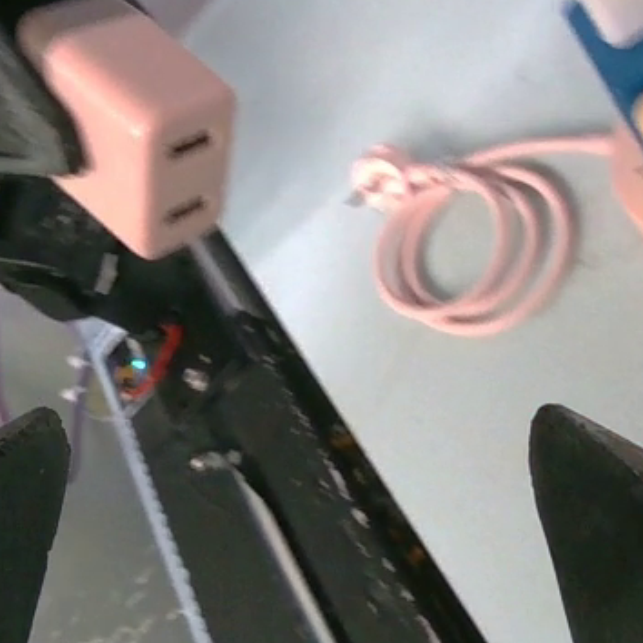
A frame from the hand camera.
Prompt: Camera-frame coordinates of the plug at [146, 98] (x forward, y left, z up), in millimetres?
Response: (151, 30, 44)

